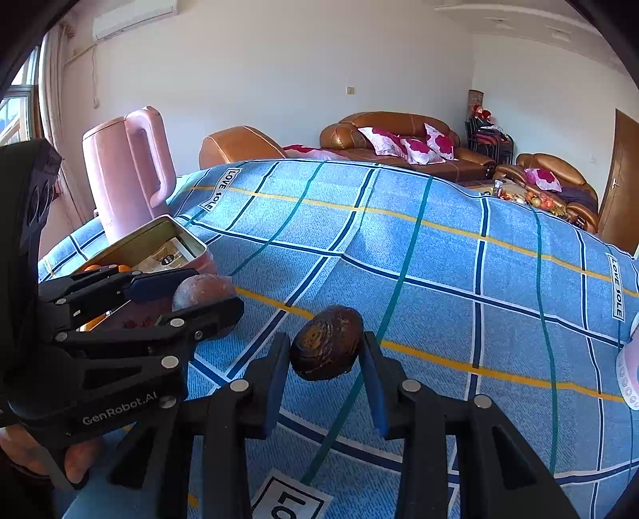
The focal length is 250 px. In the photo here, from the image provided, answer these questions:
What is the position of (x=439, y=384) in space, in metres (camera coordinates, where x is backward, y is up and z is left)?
(-0.137, -0.072, -0.077)

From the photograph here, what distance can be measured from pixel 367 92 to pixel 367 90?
3.0 cm

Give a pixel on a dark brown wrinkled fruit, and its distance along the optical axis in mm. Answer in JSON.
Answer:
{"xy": [326, 343], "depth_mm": 106}

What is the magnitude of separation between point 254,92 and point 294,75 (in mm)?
431

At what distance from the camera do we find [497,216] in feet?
0.749

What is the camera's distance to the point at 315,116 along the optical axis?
207.9cm

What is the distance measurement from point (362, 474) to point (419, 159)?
7.827 ft

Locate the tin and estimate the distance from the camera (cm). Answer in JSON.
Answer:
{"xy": [160, 236], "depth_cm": 26.1}

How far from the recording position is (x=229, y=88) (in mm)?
1562

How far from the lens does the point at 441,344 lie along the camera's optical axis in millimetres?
160

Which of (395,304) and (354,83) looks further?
(354,83)

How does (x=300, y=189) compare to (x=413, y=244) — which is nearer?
(x=413, y=244)

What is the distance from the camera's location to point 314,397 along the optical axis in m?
0.138

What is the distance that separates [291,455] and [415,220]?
0.249 meters

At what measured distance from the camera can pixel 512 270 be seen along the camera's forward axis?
0.202 m

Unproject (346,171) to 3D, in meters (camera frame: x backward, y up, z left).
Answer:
(-0.311, 0.140, -0.033)

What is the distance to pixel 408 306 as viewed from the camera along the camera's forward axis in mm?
193

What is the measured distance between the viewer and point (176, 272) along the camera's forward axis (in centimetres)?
14.7

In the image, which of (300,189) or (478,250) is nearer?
(478,250)
